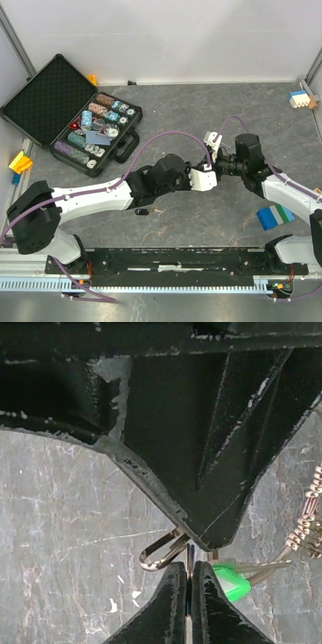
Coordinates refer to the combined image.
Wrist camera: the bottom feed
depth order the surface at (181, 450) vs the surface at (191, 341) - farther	The surface at (181, 450)
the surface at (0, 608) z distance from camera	42.7 centimetres
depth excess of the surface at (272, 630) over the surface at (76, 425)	18.1 centimetres
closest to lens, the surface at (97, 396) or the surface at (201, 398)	The surface at (97, 396)
